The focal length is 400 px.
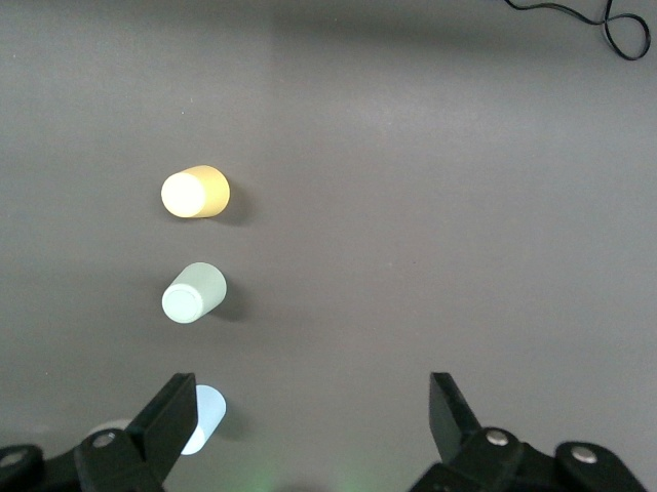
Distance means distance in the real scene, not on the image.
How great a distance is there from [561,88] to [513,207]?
6.93 inches

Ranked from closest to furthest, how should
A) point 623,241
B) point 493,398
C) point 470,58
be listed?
point 470,58
point 623,241
point 493,398

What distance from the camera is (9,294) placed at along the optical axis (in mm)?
615

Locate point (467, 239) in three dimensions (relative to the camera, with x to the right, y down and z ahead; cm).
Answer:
(20.6, -1.2, 59.8)

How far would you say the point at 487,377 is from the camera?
2.116 feet

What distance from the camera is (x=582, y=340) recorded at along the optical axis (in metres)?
0.632

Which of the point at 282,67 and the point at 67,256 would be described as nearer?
the point at 282,67

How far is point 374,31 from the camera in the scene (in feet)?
1.767

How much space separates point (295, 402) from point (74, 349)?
366mm

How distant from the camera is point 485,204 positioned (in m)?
0.587

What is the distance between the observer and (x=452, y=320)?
0.625m

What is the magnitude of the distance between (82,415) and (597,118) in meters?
0.928

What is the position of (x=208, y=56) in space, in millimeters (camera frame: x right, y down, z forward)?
(-169, -263, 544)

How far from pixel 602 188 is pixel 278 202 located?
0.479 m

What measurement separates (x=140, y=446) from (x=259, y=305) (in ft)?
1.676

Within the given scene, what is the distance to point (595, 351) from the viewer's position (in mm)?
636

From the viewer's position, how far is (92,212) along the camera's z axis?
0.589m

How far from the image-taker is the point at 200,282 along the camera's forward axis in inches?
21.56

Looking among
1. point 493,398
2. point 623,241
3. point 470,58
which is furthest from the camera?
point 493,398

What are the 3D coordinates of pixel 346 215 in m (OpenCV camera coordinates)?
(0.023, -0.047, 0.590)

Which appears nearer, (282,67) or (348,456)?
(282,67)

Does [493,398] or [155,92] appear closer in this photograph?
[155,92]

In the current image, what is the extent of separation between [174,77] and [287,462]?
0.638m
